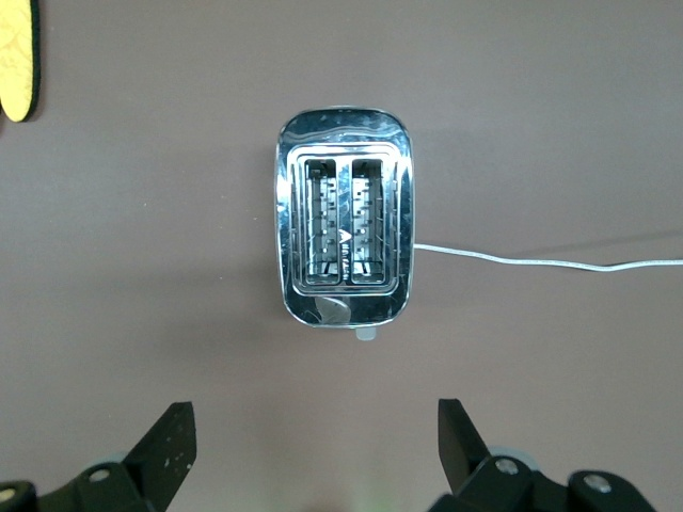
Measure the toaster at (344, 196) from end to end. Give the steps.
True size ≈ 24.7 cm
Edges: (344, 107), (344, 327)
Apparent size = 327 − 107 = 220 px
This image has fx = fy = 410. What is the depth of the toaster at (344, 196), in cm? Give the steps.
Depth = focal length × true size / apparent size = 410 × 24.7 / 220 = 46.0 cm
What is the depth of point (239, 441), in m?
0.689
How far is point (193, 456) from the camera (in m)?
0.168
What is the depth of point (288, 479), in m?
0.700
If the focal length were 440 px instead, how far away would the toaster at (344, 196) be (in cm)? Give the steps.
Depth = focal length × true size / apparent size = 440 × 24.7 / 220 = 49.4 cm
